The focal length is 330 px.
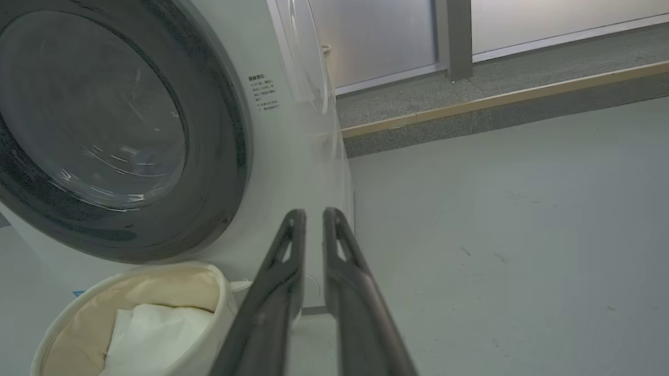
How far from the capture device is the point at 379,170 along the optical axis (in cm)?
108.6

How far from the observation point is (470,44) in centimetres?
121.0

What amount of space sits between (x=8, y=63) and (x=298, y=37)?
414 mm

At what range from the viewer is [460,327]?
601 millimetres

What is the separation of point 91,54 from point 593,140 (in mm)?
1192

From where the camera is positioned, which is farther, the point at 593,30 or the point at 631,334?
the point at 593,30

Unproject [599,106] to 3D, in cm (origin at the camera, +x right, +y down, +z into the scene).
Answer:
(84.5, -26.1, 108.1)

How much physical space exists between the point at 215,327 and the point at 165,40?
0.371m

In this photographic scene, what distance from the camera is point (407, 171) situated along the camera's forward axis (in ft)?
3.449

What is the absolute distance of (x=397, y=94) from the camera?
1.285 metres

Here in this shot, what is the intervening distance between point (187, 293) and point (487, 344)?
52.4cm

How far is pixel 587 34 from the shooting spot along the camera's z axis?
125.9 centimetres

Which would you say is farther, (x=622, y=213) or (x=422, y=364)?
(x=622, y=213)

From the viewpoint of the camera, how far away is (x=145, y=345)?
0.577m

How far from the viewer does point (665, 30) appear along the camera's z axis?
1199 millimetres

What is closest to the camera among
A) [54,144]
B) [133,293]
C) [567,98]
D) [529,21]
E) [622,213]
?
[54,144]

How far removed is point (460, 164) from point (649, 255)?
47.8 centimetres

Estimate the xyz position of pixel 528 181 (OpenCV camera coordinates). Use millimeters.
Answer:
(498, -16, 886)

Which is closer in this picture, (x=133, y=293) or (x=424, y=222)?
(x=133, y=293)

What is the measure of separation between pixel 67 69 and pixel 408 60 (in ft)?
3.868

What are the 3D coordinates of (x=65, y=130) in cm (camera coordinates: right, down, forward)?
(-43.9, -9.3, 50.4)

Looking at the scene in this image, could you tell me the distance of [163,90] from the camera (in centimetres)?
44.1

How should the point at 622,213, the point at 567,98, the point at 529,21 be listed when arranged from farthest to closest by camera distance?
the point at 529,21 → the point at 567,98 → the point at 622,213
